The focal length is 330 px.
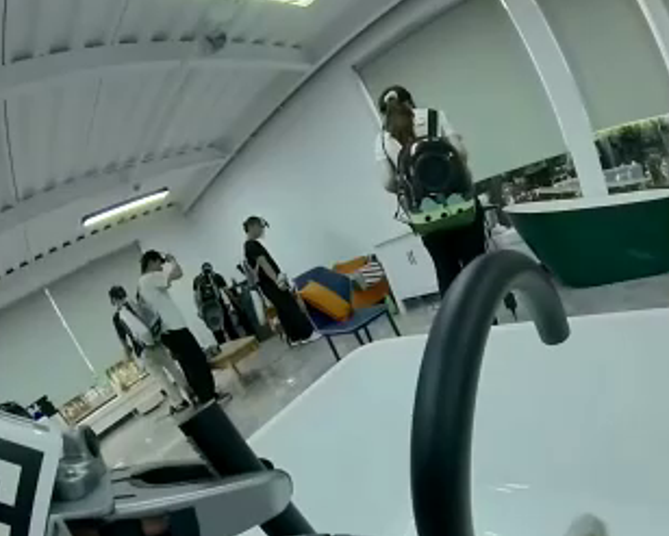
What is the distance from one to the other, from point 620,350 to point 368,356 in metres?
0.638

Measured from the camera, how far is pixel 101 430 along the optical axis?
11.513 feet

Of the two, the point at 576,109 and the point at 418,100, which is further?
the point at 418,100

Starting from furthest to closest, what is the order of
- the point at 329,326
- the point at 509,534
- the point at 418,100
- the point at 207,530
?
the point at 418,100 → the point at 329,326 → the point at 509,534 → the point at 207,530

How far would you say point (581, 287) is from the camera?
6.567 ft

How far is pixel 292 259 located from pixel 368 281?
1.514 meters

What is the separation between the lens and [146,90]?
251.4 cm

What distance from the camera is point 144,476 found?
0.168 meters

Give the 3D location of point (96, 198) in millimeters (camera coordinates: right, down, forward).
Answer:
(-2756, -967, 3543)

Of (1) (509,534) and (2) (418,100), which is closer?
(1) (509,534)

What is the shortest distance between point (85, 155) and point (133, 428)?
9.936ft

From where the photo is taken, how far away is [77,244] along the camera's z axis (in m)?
4.010

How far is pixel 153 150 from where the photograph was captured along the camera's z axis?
11.293 feet

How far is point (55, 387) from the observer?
339.2 cm

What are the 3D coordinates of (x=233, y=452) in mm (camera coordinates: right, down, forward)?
(-62, 107, 170)

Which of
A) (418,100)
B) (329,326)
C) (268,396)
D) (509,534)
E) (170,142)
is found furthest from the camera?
(170,142)

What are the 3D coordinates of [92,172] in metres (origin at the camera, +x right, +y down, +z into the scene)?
(-2.421, -1.109, 3.048)

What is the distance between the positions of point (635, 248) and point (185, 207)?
17.668ft

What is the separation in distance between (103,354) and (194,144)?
2.992 metres

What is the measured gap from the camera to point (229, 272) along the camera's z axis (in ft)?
16.987

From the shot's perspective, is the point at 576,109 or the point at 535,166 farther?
the point at 535,166

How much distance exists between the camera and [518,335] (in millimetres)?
690

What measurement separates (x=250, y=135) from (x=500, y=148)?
2.873 m
